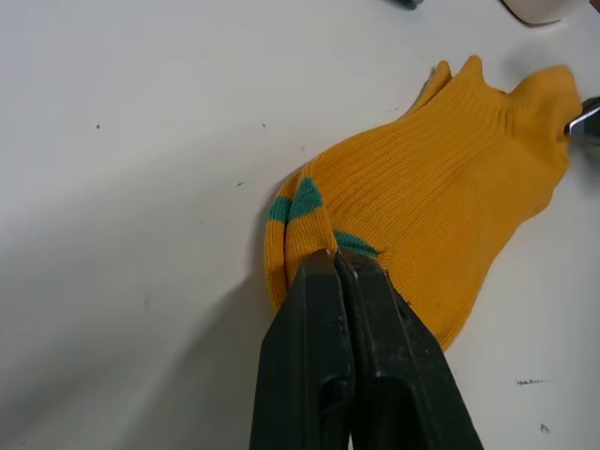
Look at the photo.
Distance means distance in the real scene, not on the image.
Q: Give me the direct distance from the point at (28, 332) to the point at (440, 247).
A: ~12.8cm.
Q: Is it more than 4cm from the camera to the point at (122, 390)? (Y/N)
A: Y.
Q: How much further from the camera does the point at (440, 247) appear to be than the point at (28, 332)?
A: ~6.0cm.
